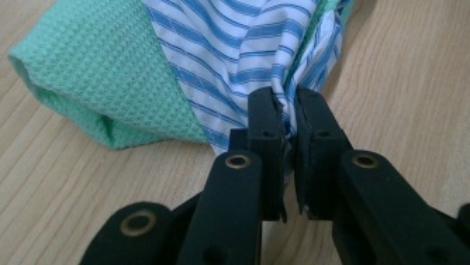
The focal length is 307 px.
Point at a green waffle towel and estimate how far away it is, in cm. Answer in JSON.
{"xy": [84, 60], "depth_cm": 10.9}
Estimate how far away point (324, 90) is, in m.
0.12
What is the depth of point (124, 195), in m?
0.12
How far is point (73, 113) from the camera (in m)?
0.12
